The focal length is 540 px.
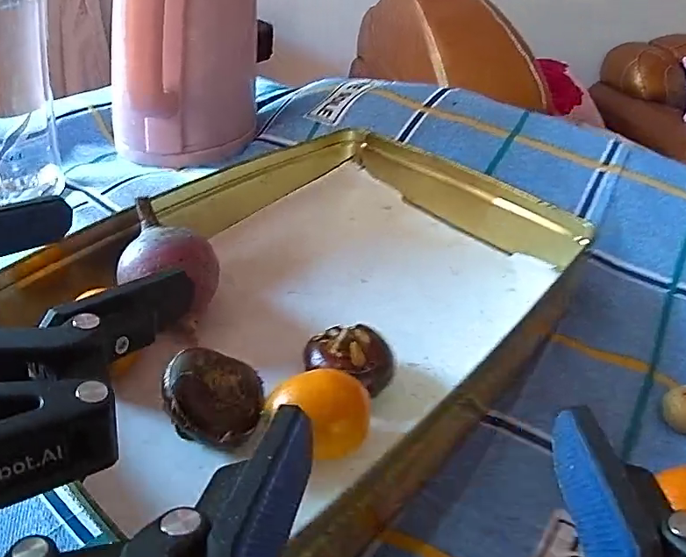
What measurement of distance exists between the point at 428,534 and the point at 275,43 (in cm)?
247.7

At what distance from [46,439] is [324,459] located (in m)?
0.129

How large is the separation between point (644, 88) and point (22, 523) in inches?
100.56

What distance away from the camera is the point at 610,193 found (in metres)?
0.345

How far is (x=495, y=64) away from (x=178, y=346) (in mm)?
1150

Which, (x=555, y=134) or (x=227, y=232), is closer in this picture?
(x=227, y=232)

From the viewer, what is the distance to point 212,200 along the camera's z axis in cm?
31.8

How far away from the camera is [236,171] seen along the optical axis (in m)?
0.322

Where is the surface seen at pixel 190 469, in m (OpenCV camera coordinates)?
(-0.063, 0.075, 0.200)

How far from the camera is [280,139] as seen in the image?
1.513 feet

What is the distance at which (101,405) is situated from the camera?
101 millimetres

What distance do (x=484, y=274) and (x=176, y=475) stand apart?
0.213 metres

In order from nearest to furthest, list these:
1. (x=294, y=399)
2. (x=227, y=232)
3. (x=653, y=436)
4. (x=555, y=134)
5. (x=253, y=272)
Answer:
1. (x=294, y=399)
2. (x=653, y=436)
3. (x=253, y=272)
4. (x=227, y=232)
5. (x=555, y=134)

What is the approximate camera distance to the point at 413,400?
23.7cm

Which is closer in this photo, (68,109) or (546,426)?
(546,426)

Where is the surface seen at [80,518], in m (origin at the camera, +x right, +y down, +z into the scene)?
(-0.109, 0.094, 0.182)

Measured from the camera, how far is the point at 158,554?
70mm

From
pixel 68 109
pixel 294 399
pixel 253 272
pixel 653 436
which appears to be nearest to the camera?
pixel 294 399

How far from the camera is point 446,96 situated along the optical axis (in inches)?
17.26

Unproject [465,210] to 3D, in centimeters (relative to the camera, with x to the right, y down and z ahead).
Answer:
(8.1, -4.6, 35.1)

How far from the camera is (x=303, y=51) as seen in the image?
2352 mm

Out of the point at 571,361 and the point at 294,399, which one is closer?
the point at 294,399

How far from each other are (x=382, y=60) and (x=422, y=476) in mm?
1575
